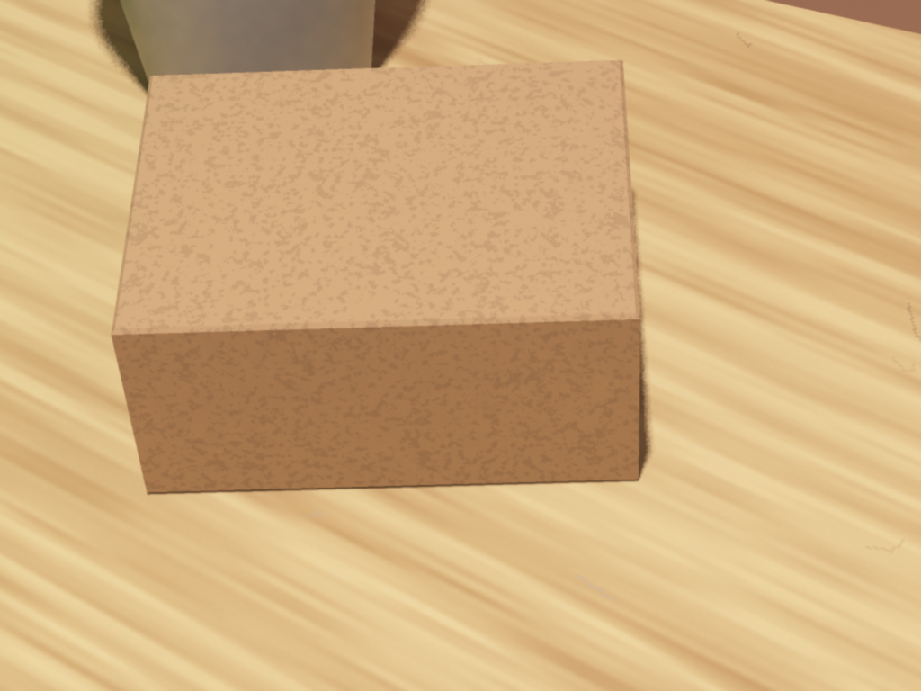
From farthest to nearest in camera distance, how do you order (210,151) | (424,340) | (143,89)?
(143,89)
(210,151)
(424,340)

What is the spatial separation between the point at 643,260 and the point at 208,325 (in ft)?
0.370

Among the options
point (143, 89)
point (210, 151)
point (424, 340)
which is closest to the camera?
point (424, 340)

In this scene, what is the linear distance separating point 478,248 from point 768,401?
7.3 centimetres

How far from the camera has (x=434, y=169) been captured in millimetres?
452

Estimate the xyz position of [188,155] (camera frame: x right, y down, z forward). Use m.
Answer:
(-0.054, -0.037, 0.458)

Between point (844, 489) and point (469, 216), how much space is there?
0.296 ft

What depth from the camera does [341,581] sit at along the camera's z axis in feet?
1.450

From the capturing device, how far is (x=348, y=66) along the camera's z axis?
526 mm

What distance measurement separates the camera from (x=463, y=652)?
429 mm

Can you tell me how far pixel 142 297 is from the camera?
0.431 metres

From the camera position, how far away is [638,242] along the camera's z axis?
1.646 ft

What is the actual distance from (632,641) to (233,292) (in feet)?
0.321

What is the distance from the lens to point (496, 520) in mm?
451

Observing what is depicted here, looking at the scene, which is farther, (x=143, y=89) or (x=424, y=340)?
(x=143, y=89)

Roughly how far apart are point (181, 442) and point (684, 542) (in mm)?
99

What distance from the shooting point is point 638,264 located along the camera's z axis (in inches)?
19.58

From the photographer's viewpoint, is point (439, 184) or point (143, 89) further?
point (143, 89)

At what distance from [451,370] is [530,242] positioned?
0.093 feet

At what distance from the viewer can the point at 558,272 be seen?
431 mm

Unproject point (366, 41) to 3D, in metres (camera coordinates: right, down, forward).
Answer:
(-0.021, -0.069, 0.530)

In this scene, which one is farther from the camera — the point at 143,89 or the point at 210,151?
the point at 143,89

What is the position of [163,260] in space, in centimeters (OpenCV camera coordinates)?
(-5.6, -1.6, 43.8)
